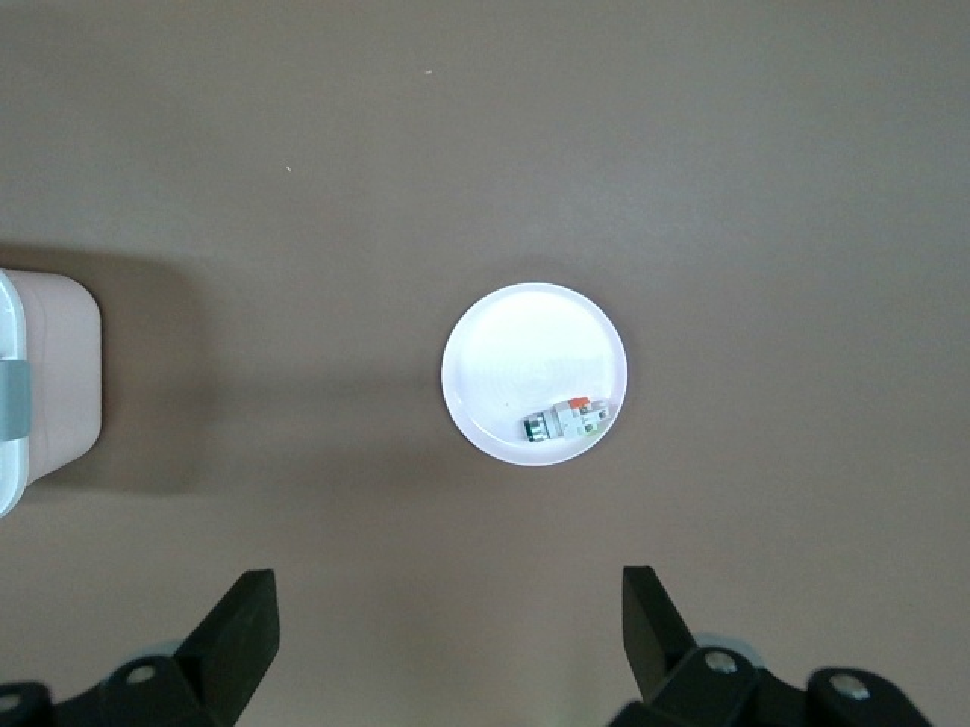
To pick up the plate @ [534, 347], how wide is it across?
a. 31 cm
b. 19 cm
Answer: b.
